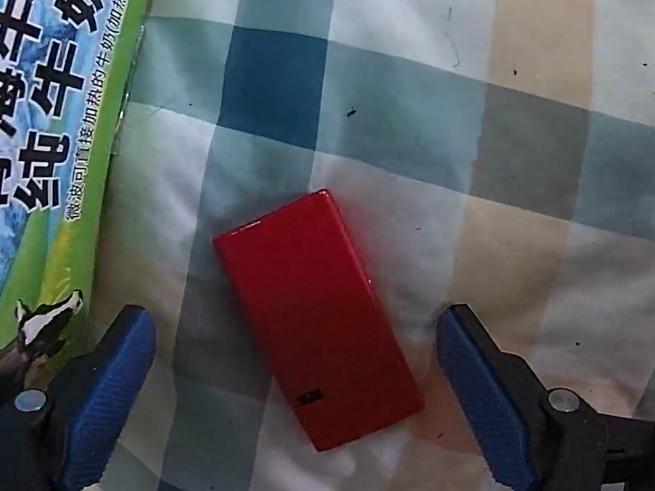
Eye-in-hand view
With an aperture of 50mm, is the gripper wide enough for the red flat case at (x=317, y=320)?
yes

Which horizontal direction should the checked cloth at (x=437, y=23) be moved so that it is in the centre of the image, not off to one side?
left

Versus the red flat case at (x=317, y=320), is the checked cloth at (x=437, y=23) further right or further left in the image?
right

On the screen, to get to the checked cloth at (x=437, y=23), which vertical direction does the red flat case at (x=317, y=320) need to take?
up

